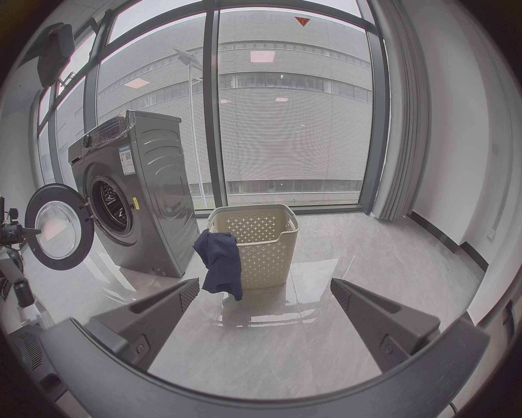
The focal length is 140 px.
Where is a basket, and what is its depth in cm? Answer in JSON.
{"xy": [261, 245], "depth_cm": 51.1}
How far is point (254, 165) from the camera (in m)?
1.20
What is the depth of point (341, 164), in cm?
121.8
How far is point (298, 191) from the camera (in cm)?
133.0
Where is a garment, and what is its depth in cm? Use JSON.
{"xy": [221, 264], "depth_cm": 45.9}
